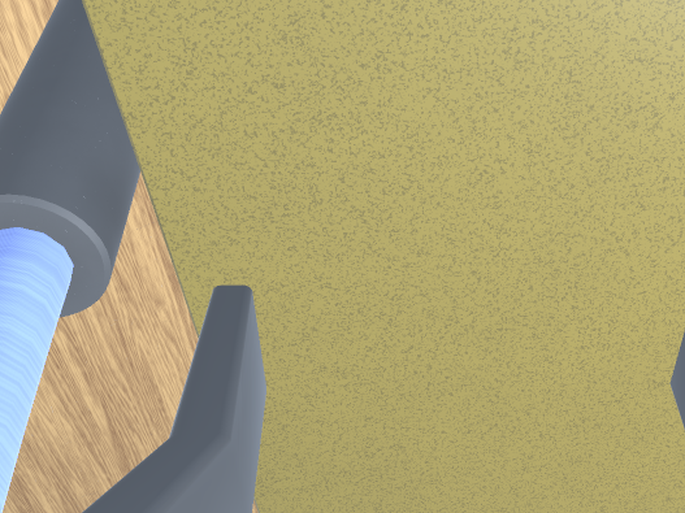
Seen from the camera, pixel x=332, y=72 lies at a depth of 468 mm.
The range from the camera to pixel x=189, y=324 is 1871 mm.
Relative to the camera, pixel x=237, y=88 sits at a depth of 475 mm.
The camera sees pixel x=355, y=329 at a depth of 586 mm.
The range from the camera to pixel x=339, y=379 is 616 mm.
